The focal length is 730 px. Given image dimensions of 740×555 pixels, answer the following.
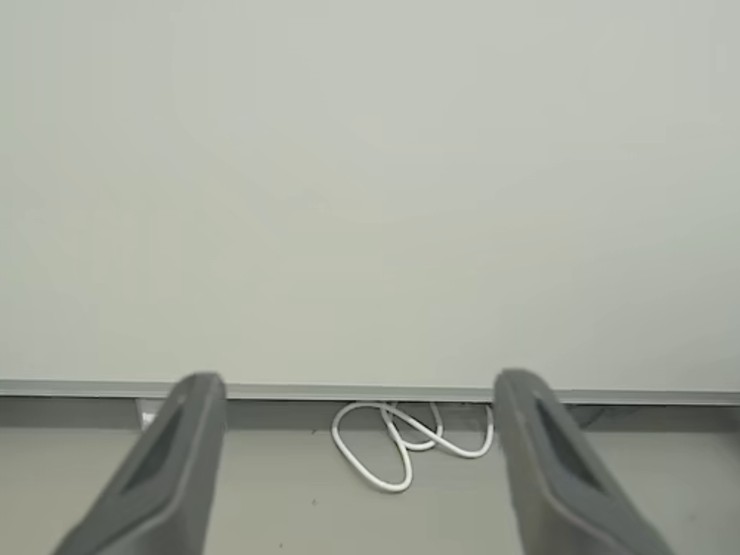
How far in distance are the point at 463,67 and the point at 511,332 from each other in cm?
29.7

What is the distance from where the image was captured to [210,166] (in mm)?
691

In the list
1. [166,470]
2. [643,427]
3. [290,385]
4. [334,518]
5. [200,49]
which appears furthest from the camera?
[643,427]

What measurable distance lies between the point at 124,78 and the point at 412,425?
50.5 centimetres

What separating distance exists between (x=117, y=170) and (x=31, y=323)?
20.1 cm

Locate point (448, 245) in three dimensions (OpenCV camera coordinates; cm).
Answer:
(8.2, -3.2, 74.9)

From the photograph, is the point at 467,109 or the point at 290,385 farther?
the point at 290,385

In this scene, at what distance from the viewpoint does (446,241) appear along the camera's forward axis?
748mm

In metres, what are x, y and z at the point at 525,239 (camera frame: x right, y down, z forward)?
(0.162, -0.038, 0.754)

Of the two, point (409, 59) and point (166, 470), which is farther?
point (409, 59)

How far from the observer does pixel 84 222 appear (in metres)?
0.706

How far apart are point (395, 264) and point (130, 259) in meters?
0.266

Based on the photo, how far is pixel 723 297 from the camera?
810mm

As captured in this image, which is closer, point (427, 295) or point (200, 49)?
point (200, 49)

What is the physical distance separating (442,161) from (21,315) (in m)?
0.458

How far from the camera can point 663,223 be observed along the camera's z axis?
0.759 metres

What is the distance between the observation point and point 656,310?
0.809 m

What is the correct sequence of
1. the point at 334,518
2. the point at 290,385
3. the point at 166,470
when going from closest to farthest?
the point at 166,470, the point at 334,518, the point at 290,385

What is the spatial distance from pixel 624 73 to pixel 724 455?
0.506 m

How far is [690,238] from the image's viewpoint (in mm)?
769

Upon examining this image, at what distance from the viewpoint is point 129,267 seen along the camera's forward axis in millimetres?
731

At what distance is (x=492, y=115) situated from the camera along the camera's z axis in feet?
2.268

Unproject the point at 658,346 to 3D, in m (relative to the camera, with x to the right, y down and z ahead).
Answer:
(0.338, 0.081, 0.834)
